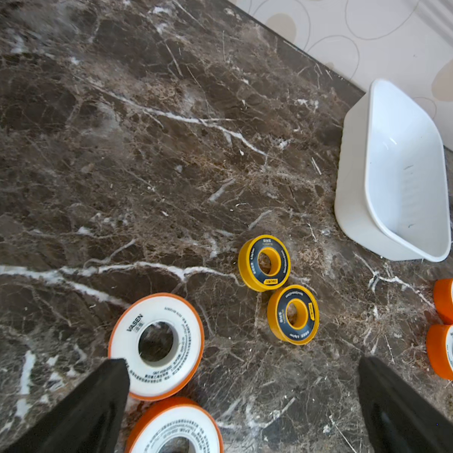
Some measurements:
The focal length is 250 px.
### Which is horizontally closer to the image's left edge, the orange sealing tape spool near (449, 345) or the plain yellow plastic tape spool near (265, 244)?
The plain yellow plastic tape spool.

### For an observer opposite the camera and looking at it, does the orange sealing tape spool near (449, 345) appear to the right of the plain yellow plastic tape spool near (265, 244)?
No.

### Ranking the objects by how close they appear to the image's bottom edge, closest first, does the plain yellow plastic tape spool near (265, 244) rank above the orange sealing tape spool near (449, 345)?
No.

